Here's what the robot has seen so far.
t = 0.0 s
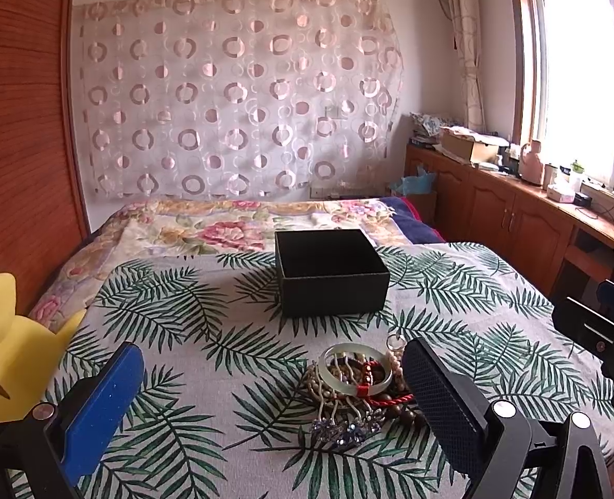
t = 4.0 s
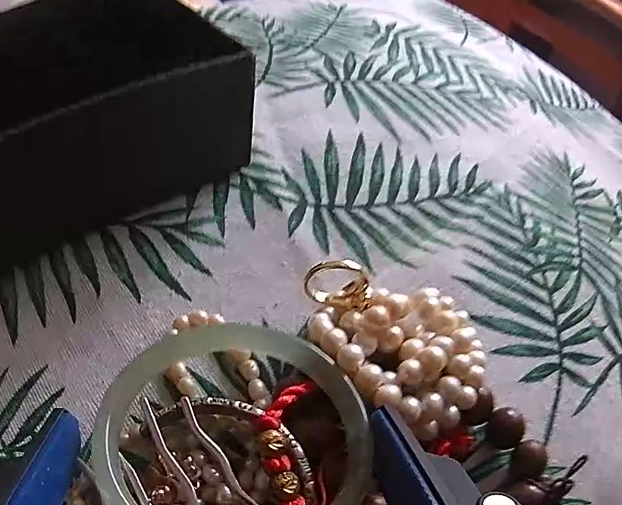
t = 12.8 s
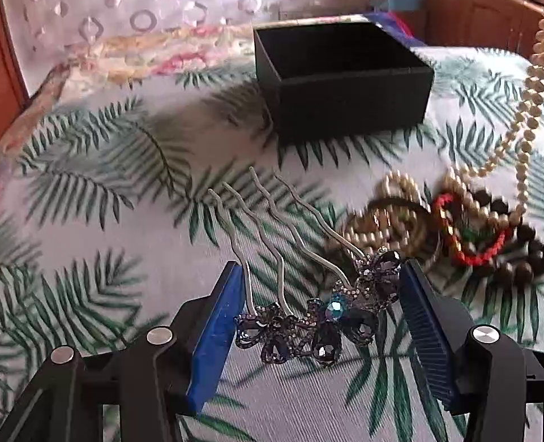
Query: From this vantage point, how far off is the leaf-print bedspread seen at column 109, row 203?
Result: Looks like 0.24 m.
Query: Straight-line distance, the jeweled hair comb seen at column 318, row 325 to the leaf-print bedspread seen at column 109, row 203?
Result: About 0.19 m, straight-line.
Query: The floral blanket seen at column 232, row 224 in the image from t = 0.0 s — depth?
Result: 1.35 m or so.
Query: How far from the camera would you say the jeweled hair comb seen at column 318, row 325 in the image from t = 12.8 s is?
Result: Around 0.11 m.
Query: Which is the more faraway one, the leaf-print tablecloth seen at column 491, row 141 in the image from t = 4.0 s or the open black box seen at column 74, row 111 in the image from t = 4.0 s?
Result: The leaf-print tablecloth is deeper.
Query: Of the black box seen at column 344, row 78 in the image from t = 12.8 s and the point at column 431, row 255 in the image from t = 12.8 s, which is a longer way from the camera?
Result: The black box seen at column 344, row 78 in the image from t = 12.8 s.
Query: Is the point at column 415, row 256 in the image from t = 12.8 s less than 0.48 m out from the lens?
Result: Yes
